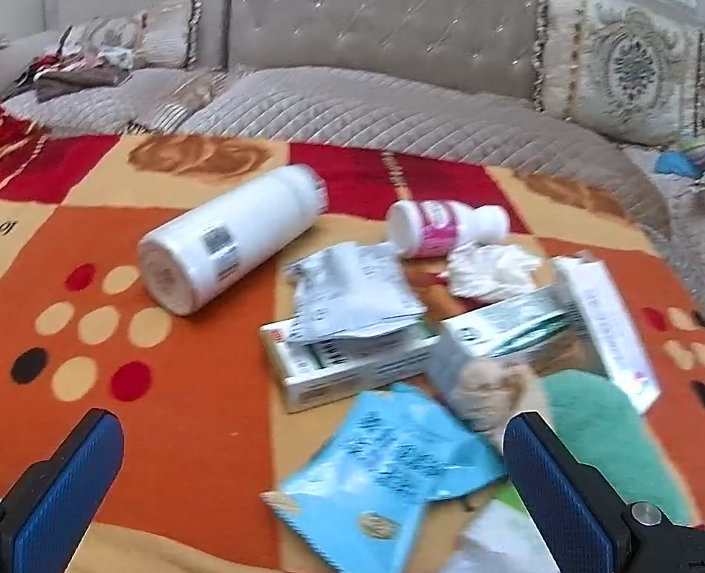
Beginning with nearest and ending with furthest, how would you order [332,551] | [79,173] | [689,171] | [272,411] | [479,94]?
[332,551], [272,411], [79,173], [689,171], [479,94]

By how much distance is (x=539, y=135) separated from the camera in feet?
3.658

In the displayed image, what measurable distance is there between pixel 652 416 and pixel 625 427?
0.100 m

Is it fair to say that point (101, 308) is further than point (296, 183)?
No

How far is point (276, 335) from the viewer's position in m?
0.267

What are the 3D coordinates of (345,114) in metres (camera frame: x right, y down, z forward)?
(-0.013, -0.429, 1.084)

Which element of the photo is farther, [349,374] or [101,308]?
[101,308]

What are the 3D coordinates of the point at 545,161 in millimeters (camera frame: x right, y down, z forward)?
(494, -317, 1059)

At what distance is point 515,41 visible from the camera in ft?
4.398

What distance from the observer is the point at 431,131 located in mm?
1076

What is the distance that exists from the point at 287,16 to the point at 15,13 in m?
1.248

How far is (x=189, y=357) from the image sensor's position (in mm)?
281

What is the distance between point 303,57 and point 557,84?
880mm

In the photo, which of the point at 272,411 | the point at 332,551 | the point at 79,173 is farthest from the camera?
the point at 79,173

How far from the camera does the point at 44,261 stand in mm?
340

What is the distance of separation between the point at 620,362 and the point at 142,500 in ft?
0.972

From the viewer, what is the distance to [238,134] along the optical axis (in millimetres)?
1065

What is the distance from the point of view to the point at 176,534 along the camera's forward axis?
0.187 meters

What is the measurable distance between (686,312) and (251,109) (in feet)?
3.399

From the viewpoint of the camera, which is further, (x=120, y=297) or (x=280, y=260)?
(x=280, y=260)

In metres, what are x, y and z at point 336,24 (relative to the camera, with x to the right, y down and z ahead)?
(-0.039, -0.903, 1.387)

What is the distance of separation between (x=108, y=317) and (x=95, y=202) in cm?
19.5

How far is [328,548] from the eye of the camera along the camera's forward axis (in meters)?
0.175
